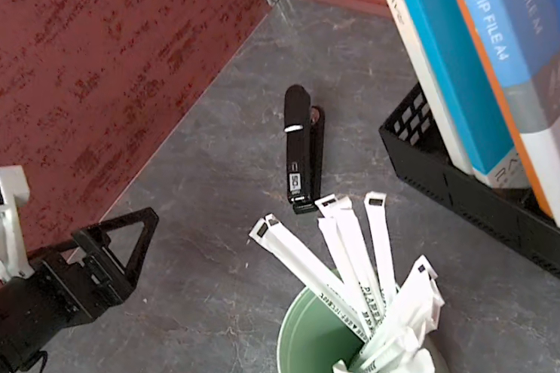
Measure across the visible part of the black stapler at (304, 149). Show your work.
Actual span ≈ 14.7 cm
Opposite edges: (304, 87), (304, 212)
Apparent span = 212 − 87 = 125 px
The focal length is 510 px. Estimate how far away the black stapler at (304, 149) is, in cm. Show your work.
Depth = focal length × actual span ÷ apparent span = 510 × 14.7 ÷ 125 = 60.0 cm
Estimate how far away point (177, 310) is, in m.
0.60
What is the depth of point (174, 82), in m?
0.81
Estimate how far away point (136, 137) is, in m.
0.79
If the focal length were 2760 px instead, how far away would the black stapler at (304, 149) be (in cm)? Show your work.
Depth = focal length × actual span ÷ apparent span = 2760 × 14.7 ÷ 125 = 324.6 cm
